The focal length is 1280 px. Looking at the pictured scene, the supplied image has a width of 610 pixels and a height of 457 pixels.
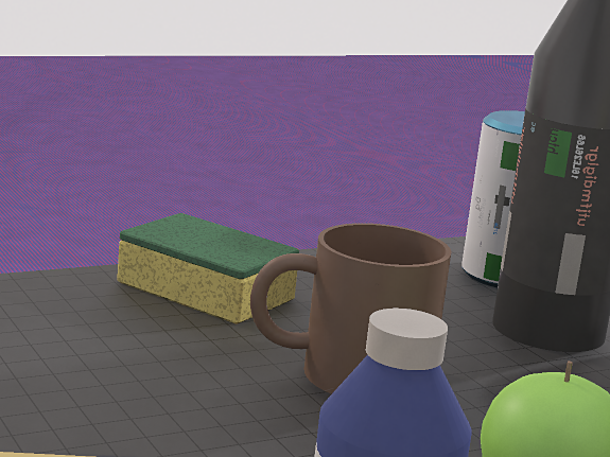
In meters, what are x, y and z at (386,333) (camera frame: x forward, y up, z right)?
(0.481, -0.039, 0.031)

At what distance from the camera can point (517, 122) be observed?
932 mm

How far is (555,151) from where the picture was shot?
0.81 metres

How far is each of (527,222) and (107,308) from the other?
27.9 centimetres

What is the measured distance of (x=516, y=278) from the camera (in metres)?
0.85

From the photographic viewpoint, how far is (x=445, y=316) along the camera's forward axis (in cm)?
88.7

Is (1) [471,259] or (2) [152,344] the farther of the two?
(1) [471,259]

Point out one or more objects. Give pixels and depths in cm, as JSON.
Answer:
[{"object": "bottle", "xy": [395, 412], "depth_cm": 48.1}, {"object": "sponge", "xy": [202, 265], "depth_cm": 83.8}, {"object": "mug", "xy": [354, 292], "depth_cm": 72.4}]

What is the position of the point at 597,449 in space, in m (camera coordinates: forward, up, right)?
(0.605, -0.103, 0.137)

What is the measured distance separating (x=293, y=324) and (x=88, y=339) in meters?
0.14

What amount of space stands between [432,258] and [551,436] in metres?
0.19

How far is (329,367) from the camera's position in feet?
2.44

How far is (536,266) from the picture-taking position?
83.6 centimetres

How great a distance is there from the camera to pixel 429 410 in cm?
48.4

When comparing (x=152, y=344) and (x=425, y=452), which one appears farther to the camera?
(x=152, y=344)

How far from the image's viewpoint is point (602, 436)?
23.93 inches
